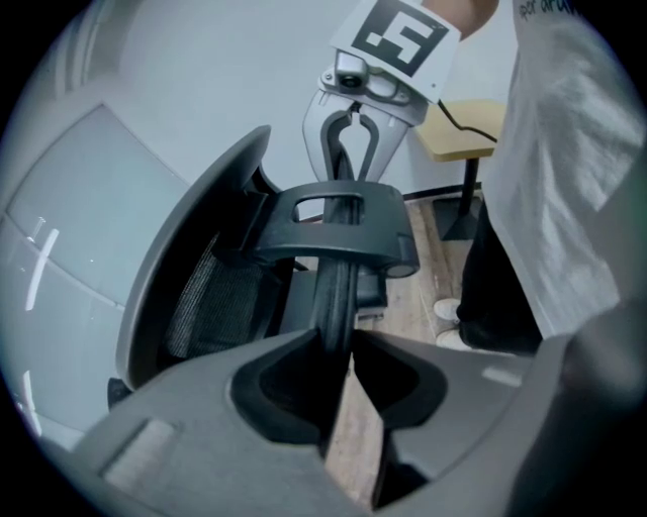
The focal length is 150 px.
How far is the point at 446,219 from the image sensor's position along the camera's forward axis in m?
0.926

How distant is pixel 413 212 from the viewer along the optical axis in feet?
3.607

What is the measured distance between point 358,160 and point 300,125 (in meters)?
0.450

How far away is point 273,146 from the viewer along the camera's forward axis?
0.915 metres

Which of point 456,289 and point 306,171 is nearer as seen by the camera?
point 456,289

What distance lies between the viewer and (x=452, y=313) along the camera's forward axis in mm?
660

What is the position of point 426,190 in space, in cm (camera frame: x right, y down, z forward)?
(79.9, -54.7, 105.1)

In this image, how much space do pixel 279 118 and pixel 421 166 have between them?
3.308 feet

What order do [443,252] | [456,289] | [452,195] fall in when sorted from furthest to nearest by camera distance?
[452,195], [443,252], [456,289]

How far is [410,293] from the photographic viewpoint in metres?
0.866

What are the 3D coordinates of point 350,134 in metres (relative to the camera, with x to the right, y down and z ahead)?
(0.146, -0.785, 0.811)

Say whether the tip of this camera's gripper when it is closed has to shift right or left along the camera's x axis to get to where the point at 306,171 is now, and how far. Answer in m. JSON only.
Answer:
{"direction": "left", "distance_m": 0.166}

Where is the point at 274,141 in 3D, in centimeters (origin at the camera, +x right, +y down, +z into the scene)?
(-36.7, -80.9, 88.1)

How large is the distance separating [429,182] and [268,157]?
1.246m

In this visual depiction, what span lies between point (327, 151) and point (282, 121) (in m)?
1.014

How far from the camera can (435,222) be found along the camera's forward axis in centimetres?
97.8

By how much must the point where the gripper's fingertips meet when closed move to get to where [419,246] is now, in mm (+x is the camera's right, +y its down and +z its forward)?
(629, -129, 856)

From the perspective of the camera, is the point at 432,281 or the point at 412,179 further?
the point at 412,179

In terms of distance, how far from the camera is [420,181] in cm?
100.1

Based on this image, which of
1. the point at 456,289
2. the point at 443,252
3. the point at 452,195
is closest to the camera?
the point at 456,289

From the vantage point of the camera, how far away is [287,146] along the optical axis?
2.992 ft

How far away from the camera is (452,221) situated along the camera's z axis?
0.883 metres

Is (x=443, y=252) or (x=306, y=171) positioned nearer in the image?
(x=443, y=252)

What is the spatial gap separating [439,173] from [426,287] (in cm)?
84.8

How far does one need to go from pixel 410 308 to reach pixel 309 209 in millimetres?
1313

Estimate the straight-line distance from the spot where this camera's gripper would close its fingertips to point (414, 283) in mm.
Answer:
949

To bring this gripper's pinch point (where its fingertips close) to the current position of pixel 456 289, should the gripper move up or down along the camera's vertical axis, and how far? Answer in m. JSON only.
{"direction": "down", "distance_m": 0.135}
